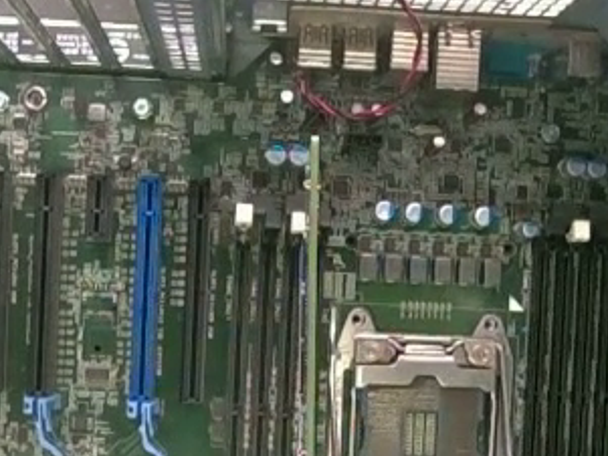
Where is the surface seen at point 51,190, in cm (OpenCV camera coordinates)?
(-10.1, -1.5, 31.7)

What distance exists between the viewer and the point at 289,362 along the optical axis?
0.325 meters

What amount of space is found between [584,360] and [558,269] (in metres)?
0.040

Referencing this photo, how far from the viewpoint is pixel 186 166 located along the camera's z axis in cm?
33.1

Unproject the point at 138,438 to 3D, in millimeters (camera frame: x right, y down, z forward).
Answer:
(-68, 87, 319)

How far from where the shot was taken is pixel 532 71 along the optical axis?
0.344 meters

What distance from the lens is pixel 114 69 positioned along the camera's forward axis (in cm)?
32.7

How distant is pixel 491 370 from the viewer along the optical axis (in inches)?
12.92

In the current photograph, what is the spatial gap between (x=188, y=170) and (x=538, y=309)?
157 millimetres

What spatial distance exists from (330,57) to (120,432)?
17.4cm

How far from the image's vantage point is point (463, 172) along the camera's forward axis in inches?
13.43

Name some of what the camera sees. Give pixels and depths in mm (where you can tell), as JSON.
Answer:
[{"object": "ram", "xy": [312, 307]}, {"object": "motherboard", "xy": [95, 226], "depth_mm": 319}, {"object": "empty CPU socket", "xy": [423, 426], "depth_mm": 327}]

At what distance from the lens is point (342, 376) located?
1.071 ft

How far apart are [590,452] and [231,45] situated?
22.7 cm

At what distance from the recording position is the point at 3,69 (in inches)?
12.96
